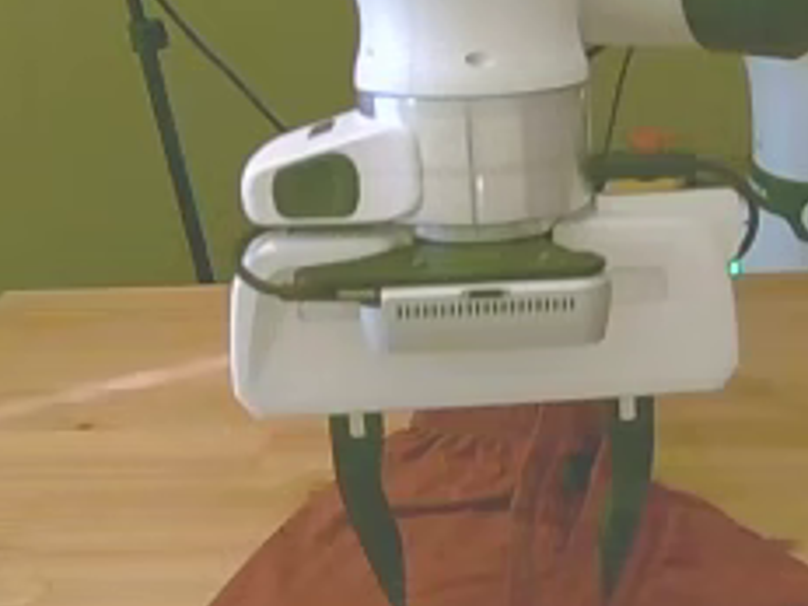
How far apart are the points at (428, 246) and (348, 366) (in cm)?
6.0
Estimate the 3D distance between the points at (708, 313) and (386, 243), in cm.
12.7
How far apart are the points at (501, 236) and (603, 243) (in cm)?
4.1
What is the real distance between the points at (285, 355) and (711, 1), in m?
0.211
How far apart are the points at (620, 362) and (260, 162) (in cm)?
15.6
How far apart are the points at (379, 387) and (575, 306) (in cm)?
8.3
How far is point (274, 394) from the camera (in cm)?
53.5
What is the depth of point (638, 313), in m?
0.535
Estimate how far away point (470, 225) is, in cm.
49.3
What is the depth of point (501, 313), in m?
0.531
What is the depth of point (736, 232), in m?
0.543
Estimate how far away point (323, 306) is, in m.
0.524
